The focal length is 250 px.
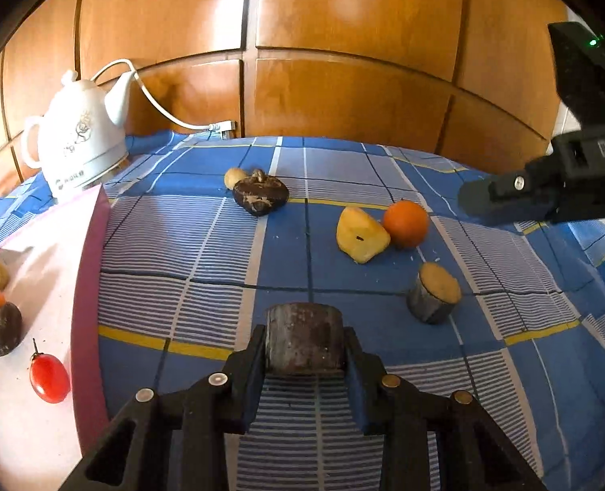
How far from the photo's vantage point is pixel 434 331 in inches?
5.12

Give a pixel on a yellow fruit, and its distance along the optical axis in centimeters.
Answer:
(360,235), 16.5 centimeters

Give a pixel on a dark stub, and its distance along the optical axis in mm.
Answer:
(303, 337), 87 mm

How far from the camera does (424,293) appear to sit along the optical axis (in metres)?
0.129

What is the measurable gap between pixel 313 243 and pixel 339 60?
0.352 metres

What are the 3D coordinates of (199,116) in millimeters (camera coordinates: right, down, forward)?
(-186, -241, 380)

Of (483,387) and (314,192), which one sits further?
(314,192)

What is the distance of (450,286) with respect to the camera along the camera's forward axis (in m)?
0.131

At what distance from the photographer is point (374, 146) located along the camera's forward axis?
37.8 centimetres

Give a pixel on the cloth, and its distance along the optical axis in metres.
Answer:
(176, 238), 0.174 metres

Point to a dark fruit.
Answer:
(2, 329)

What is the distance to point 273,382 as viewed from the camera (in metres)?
0.101

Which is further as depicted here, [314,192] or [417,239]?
[314,192]

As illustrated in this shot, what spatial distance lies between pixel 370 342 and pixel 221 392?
3.44 inches

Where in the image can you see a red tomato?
(48, 376)

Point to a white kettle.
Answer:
[79, 133]

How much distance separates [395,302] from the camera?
0.147m

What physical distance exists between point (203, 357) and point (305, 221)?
136 mm

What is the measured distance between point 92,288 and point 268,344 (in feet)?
0.407

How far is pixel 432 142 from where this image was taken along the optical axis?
0.424 meters

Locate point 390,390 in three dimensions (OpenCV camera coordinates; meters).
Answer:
(0.028, 0.045, 0.064)

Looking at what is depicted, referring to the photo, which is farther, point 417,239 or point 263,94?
point 263,94

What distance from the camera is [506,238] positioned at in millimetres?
230
